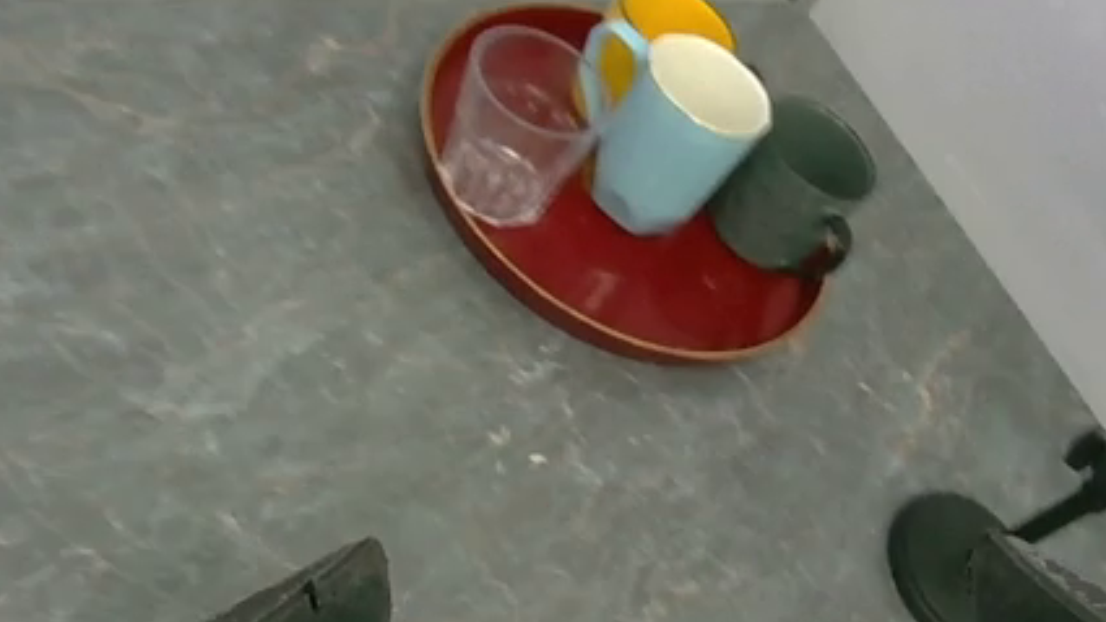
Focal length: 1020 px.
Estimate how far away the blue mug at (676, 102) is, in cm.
62.2
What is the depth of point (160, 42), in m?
0.575
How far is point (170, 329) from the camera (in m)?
0.493
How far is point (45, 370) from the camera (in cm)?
45.4
